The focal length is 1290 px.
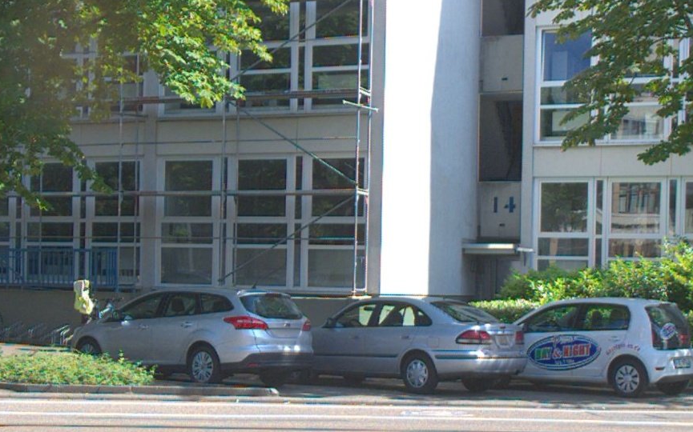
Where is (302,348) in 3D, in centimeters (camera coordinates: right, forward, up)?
(-66, 1953, -191)

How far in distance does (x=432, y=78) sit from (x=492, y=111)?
6.20 m

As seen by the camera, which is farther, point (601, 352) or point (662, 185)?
point (662, 185)

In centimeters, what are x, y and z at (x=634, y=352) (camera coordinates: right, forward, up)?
(437, 1972, -197)

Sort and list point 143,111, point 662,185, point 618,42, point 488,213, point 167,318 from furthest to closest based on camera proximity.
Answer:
point 488,213
point 662,185
point 143,111
point 618,42
point 167,318

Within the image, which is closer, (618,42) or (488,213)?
(618,42)

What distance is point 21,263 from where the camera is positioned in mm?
29086

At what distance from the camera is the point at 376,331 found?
20.2 meters

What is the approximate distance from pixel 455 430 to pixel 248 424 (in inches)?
90.2

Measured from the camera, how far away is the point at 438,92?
104ft

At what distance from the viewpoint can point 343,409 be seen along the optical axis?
55.2 feet

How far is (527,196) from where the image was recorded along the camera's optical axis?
33835mm

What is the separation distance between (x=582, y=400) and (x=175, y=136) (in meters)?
13.7

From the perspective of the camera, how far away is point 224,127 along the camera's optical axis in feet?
95.1

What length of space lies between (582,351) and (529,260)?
13536 mm

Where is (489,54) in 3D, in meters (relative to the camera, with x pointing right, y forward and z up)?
(3.80, 35.18, 4.11)

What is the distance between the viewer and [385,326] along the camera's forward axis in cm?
2008

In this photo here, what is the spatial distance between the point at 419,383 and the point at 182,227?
12617 mm

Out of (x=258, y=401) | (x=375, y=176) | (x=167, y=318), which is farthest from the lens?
(x=375, y=176)

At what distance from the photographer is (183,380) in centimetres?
2093

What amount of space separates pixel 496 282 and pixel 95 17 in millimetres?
14610

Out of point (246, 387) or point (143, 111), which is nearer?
point (246, 387)

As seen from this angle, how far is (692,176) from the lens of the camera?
3247 centimetres
